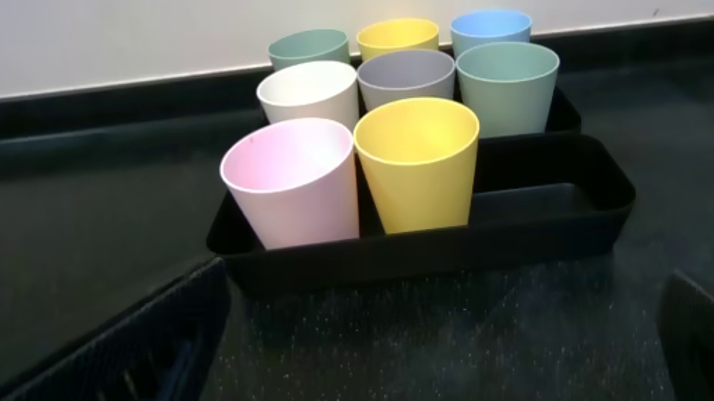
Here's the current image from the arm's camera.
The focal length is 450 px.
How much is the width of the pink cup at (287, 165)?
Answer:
0.064 m
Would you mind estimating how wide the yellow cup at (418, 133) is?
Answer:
0.062 m
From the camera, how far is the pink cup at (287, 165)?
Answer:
0.283 m
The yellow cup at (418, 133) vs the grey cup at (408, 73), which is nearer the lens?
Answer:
the yellow cup
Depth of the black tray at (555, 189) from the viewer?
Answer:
0.334 m
